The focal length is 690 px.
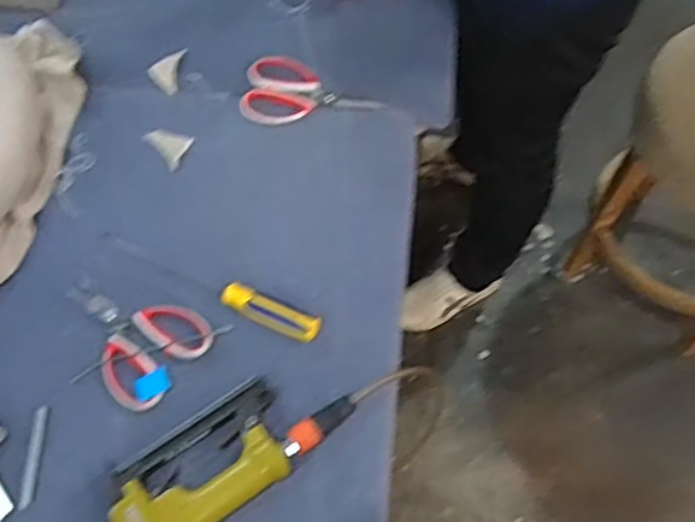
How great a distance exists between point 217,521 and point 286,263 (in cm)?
29.2

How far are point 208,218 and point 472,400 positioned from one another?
0.873 metres

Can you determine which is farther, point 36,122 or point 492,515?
point 492,515

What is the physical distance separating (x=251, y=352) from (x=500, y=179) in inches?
26.48

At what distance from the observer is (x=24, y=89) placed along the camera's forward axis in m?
0.872

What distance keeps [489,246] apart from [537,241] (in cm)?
31.6

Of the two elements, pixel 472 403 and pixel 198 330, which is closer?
pixel 198 330

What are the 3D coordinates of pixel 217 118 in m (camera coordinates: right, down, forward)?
(-0.177, -0.193, 0.933)

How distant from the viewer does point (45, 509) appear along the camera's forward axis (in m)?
0.672

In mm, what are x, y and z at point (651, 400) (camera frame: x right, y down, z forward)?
(652, 302, 1559)

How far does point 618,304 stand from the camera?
66.76 inches

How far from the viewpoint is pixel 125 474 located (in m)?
0.673

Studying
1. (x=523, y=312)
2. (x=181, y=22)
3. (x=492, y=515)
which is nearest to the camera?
(x=181, y=22)

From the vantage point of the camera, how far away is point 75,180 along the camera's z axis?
0.865 meters

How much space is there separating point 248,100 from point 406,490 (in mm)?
886

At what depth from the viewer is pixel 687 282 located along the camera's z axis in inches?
67.22

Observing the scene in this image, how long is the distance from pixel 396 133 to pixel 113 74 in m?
0.403

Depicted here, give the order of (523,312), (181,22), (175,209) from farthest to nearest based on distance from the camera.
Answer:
(523,312), (181,22), (175,209)

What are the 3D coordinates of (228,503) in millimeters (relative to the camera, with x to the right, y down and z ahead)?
(-116, 234, 666)

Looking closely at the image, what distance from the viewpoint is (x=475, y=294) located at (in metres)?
1.605

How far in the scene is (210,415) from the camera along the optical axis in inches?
28.26

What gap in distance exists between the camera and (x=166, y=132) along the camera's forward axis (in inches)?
35.96

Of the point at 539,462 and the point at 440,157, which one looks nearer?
the point at 539,462
